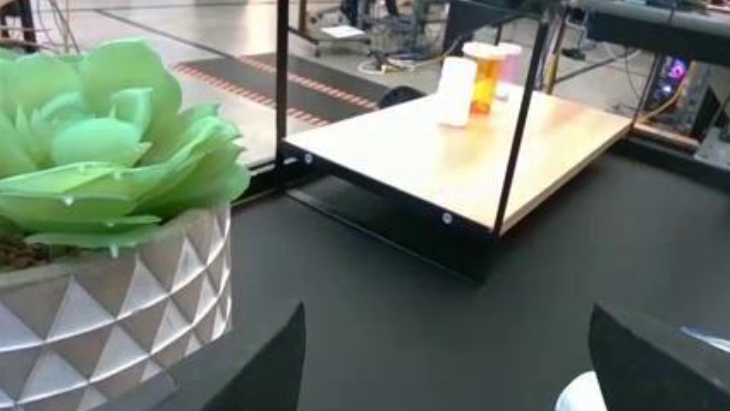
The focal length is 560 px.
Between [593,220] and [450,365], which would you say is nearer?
[450,365]

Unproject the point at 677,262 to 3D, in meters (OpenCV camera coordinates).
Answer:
(0.249, 0.045, 0.426)

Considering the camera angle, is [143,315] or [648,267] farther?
[648,267]

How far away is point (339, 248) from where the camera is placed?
0.39 metres

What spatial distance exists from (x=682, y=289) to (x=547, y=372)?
166 millimetres

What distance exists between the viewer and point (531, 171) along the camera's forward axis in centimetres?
44.6

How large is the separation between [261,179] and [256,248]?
0.08 meters

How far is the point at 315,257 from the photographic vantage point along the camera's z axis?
378mm

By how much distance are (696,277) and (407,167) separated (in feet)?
0.78

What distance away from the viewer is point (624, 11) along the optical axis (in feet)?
2.84

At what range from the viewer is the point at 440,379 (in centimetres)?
28.6

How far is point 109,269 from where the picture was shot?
13.7 centimetres

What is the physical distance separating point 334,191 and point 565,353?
22.8 centimetres

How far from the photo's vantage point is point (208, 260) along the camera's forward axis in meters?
0.17

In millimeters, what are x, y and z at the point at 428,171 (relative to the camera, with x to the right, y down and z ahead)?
(48, -25, 415)

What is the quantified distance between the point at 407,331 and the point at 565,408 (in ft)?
0.33

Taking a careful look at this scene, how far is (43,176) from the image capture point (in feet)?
0.40

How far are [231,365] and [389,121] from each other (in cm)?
43.5

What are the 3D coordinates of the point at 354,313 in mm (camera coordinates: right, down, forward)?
(-6, 64, 329)

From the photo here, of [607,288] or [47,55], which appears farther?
[607,288]

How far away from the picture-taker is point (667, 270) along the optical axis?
1.350 feet

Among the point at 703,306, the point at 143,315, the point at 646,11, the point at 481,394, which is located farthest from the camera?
the point at 646,11

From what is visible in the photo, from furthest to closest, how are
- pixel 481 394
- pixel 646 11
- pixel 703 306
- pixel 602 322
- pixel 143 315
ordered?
pixel 646 11, pixel 703 306, pixel 481 394, pixel 143 315, pixel 602 322
